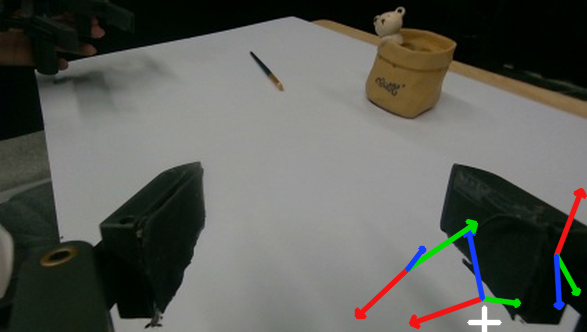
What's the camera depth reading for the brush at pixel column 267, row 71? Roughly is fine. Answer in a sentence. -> The brush at pixel column 267, row 71 has a depth from the camera of 44 centimetres.
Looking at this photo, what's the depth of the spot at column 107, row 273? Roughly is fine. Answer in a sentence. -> Along the camera's viewing axis, the spot at column 107, row 273 is 6 centimetres out.
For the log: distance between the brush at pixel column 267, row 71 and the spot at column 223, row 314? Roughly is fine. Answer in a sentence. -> The distance of the brush at pixel column 267, row 71 from the spot at column 223, row 314 is about 34 centimetres.
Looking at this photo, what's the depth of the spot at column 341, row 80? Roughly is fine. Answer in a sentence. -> Seen from the camera, the spot at column 341, row 80 lies at a depth of 42 centimetres.
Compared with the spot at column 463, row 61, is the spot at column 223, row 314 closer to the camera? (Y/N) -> Y
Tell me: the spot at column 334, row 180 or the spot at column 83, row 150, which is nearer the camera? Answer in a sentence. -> Looking at the spot at column 334, row 180 and the spot at column 83, row 150, the camera sits closer to the spot at column 334, row 180.
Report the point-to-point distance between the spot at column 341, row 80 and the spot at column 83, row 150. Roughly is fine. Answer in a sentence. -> The distance of the spot at column 341, row 80 from the spot at column 83, row 150 is about 32 centimetres.
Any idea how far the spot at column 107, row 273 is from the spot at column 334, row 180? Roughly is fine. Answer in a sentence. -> The direct distance between the spot at column 107, row 273 and the spot at column 334, row 180 works out to 22 centimetres.
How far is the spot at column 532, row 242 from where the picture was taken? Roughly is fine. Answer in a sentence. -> The image puts the spot at column 532, row 242 at a depth of 6 centimetres.
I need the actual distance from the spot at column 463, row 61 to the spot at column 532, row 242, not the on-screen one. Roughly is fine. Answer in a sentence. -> The distance from the spot at column 463, row 61 to the spot at column 532, row 242 is 188 centimetres.
